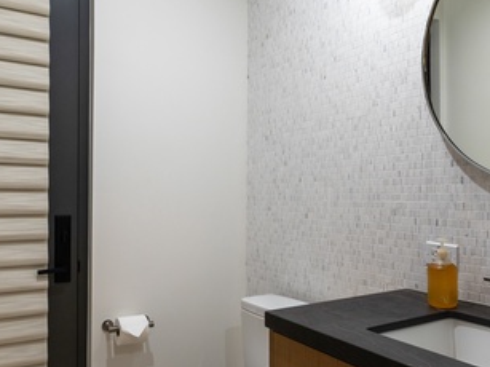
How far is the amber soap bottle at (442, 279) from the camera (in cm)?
121.6
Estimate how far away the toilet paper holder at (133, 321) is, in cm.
193.7
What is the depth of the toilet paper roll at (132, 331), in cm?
193.8
